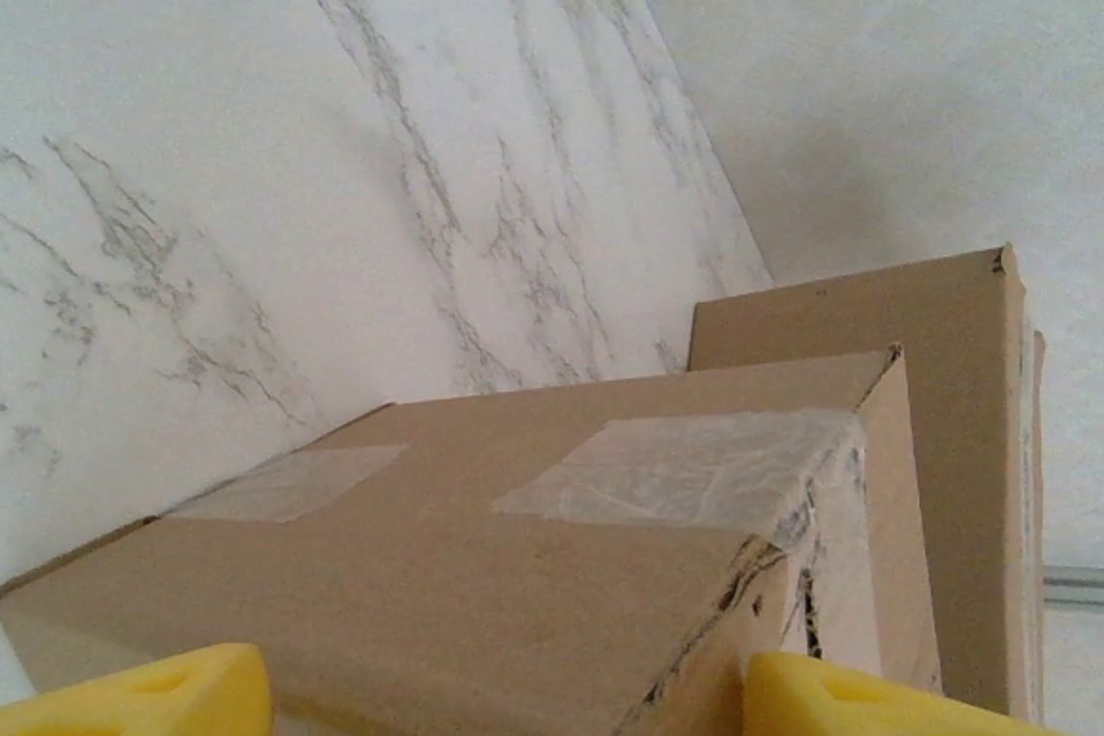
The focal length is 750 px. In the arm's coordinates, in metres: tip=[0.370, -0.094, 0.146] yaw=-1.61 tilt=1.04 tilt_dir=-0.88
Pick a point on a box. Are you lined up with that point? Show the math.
Box: pixel (958, 318)
Spot straight below the gripper: (503, 685)
Error right in the image: about 0.330 m
Error up in the image: about 0.122 m
Image right, in the arm's axes = (cos(yaw), sin(yaw)) = (cos(-1.61), sin(-1.61)) = (-0.039, -0.999)
Image up, in the arm's axes = (-sin(yaw), cos(yaw)) = (0.999, -0.039)
Move = error right * image right + error up * image up = 0.330 * (-0.039, -0.999) + 0.122 * (0.999, -0.039) = (0.109, -0.334) m
New position = tip + move = (0.370, -0.094) + (0.109, -0.334) = (0.479, -0.428) m
Length of the move = sqrt(0.109^2 + (-0.334)^2) = 0.351 m
Lined up (within 0.02 m)? 0.351 >= 0.02, so no
